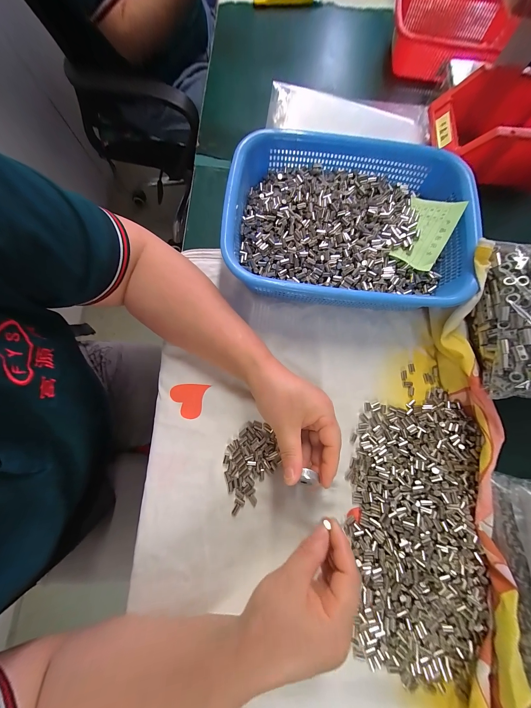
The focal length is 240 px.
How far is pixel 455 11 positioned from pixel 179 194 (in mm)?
1046

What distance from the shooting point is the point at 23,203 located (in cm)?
16.3

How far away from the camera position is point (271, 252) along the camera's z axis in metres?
0.291

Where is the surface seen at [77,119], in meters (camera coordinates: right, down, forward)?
(-0.559, -0.700, 0.716)

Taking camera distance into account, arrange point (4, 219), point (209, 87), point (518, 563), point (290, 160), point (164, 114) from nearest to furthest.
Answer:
point (4, 219), point (518, 563), point (290, 160), point (209, 87), point (164, 114)

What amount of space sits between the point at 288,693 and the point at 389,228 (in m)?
0.509

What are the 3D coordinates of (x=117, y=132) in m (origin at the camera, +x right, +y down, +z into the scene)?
(-0.467, -0.698, 0.757)

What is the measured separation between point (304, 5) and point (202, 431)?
755 mm

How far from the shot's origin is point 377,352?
311 millimetres

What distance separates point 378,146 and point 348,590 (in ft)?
1.475

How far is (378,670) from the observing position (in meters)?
0.242

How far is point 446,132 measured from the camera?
0.340 meters

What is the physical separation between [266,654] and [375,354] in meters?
0.291

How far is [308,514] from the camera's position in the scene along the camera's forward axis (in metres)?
0.267

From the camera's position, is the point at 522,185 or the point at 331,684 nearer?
the point at 331,684

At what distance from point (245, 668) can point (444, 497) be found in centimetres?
23.7

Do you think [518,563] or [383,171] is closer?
[518,563]

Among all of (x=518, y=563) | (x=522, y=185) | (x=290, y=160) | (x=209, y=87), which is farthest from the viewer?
(x=209, y=87)

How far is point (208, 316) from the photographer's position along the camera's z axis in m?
0.252

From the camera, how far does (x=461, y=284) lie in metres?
0.265

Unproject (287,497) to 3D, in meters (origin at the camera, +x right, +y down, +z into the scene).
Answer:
(0.024, 0.162, 0.271)

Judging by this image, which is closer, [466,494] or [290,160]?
[466,494]

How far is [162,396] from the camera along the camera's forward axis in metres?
0.289
